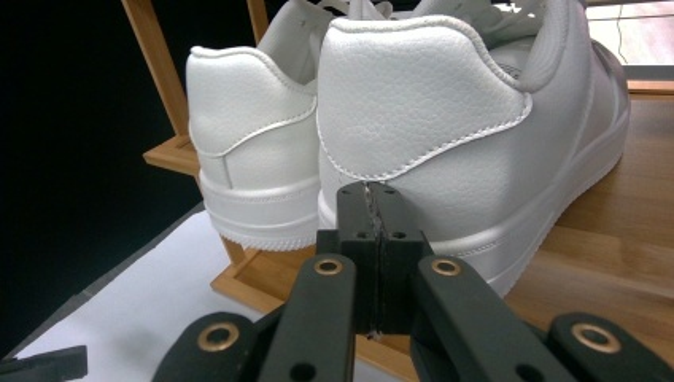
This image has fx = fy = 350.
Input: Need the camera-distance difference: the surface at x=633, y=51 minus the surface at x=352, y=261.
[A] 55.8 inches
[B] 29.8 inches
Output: A
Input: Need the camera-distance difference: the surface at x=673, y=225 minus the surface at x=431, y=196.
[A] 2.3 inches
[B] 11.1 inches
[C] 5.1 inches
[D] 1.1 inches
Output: A
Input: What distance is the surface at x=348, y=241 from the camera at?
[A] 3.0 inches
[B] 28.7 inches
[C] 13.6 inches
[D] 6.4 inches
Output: A
